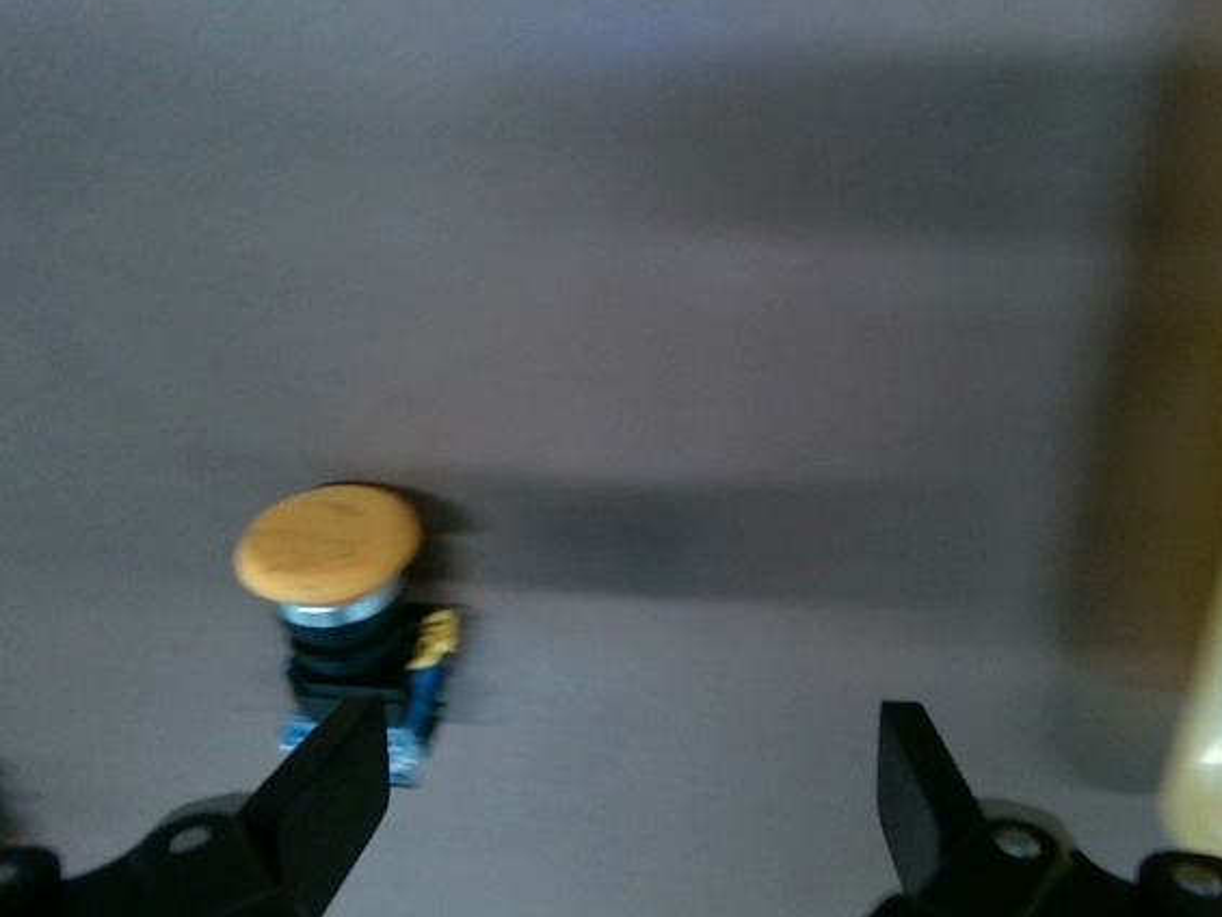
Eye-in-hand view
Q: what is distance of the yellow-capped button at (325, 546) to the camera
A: 18.6 centimetres
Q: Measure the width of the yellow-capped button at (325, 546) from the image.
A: 3.9 centimetres
